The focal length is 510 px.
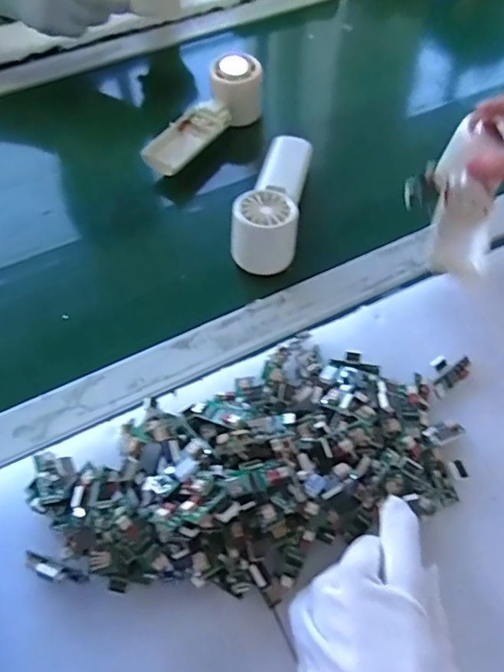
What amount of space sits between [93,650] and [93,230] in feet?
2.759

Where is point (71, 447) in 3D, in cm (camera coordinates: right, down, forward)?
(-11.9, 7.4, 33.5)

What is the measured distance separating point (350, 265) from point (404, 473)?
20.5 cm

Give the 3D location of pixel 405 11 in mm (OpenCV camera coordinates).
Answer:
(236, -501, 779)

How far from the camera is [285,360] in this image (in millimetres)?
372

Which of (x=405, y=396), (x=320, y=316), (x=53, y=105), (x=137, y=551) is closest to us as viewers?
(x=137, y=551)

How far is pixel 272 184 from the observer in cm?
47.8

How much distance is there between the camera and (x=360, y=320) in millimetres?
400

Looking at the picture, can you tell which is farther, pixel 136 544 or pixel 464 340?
pixel 464 340

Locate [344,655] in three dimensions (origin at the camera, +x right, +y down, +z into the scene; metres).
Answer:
(0.043, 0.149, 0.235)

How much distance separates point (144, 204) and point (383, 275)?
66.3cm

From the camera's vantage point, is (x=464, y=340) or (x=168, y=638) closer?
(x=168, y=638)

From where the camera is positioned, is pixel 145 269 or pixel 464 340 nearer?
pixel 464 340

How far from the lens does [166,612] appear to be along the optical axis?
0.989 feet

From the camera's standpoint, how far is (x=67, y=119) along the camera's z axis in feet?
2.819

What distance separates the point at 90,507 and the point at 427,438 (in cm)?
22.0

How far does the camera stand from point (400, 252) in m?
0.476

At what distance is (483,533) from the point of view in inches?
12.83

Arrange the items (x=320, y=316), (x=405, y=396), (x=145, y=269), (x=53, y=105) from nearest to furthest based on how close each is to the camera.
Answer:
(x=405, y=396), (x=320, y=316), (x=53, y=105), (x=145, y=269)

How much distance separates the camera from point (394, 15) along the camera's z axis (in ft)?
2.577

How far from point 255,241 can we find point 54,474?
242mm

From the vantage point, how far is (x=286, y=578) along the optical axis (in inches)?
11.96

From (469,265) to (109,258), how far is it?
2.650 ft
